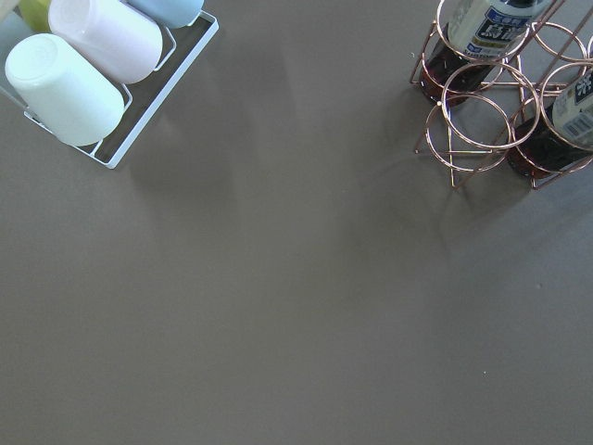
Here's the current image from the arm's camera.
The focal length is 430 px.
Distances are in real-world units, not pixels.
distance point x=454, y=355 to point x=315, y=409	12.6 cm.
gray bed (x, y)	Not visible.
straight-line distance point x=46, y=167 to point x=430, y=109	37.6 cm.
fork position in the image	Fork not found.
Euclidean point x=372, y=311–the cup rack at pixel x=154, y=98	29.3 cm.
